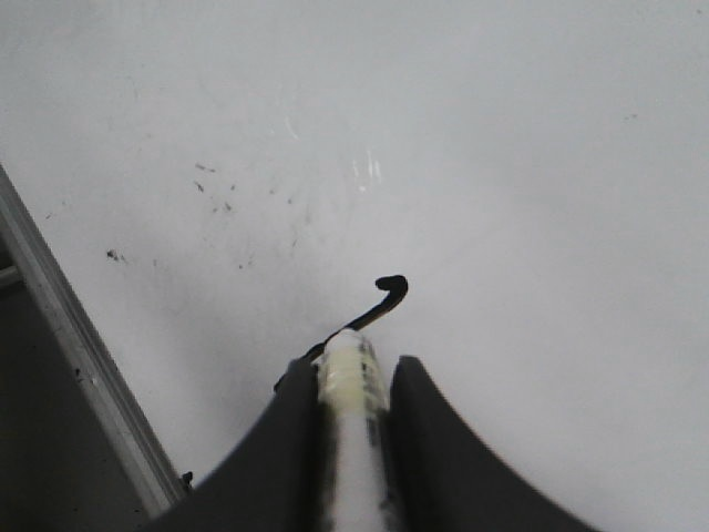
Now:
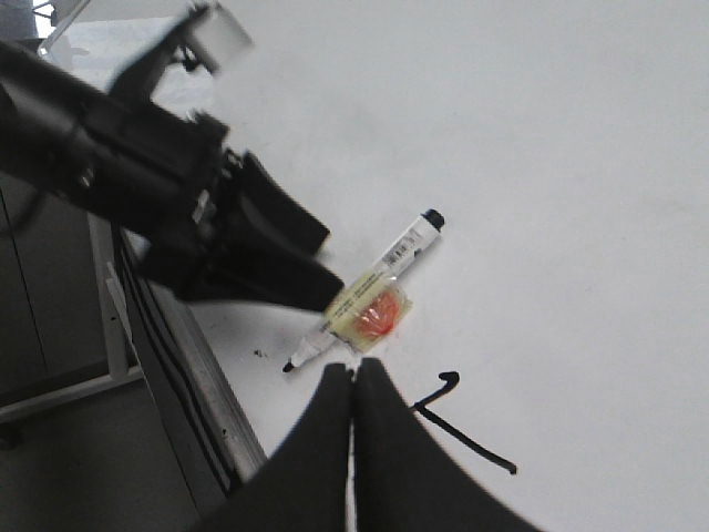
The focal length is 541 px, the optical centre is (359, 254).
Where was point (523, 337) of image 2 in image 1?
[512, 211]
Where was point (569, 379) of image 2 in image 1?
[591, 280]
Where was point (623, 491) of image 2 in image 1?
[679, 464]
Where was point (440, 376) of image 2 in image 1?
[378, 284]
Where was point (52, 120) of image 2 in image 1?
moved
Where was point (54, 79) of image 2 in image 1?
moved
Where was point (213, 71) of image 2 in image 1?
moved
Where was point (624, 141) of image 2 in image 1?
out of view
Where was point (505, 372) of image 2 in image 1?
[482, 271]
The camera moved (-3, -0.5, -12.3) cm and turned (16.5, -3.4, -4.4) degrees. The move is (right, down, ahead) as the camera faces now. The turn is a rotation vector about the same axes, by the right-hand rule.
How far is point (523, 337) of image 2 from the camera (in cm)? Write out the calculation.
Match in image 1: (512, 211)
Lens distortion: small
With the camera's turn undone = (512, 211) rotated by (-16.5, 3.4, 4.4) degrees = (548, 383)
Parallax in y = 383 - 337 = 46 px
Pixels from centre = 383 - 254 = 129 px
Depth = (focal length * move down - pixels from centre * move ahead) / parallax = (541 * (-0.5) - 129 * (-12.3)) / 46 = (-270.5 - (-1586.7)) / 46 = 1316.2 / 46 = 28.6 cm
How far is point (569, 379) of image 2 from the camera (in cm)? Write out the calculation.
Match in image 1: (591, 280)
Lens distortion: small
With the camera's turn undone = (591, 280) rotated by (-16.5, 3.4, 4.4) degrees = (637, 467)
Parallax in y = 467 - 379 = 88 px
Pixels from centre = 467 - 254 = 213 px
Depth = (focal length * move down - pixels from centre * move ahead) / parallax = (541 * (-0.5) - 213 * (-12.3)) / 88 = (-270.5 - (-2619.9)) / 88 = 2349.4 / 88 = 26.7 cm
